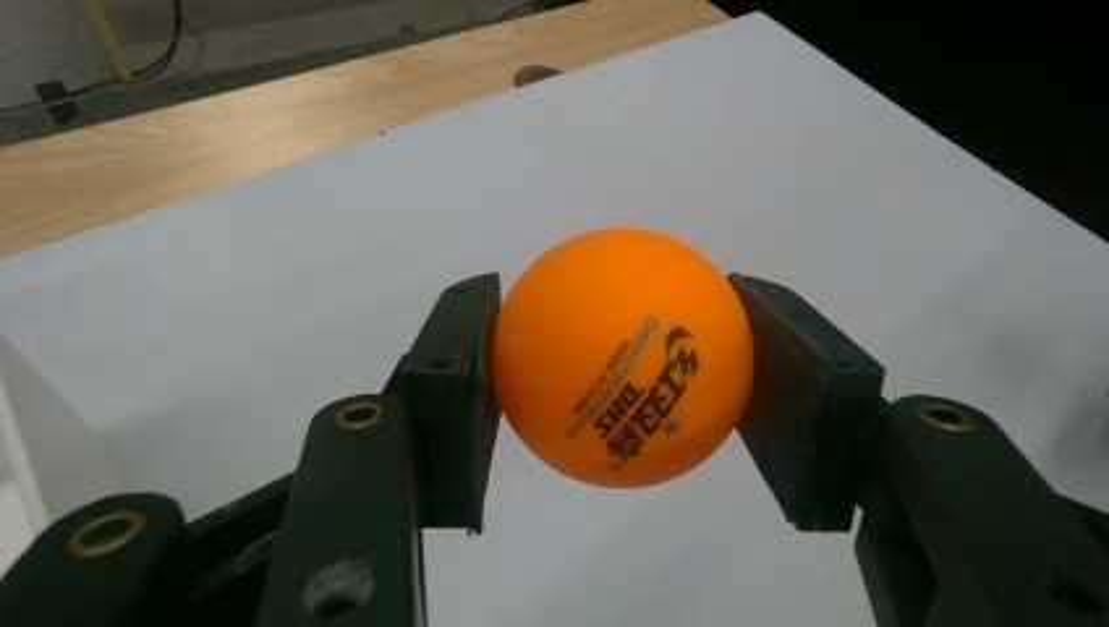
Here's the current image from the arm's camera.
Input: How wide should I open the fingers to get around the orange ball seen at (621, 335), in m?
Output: 0.041
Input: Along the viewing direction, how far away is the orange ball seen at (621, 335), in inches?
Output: 3.2
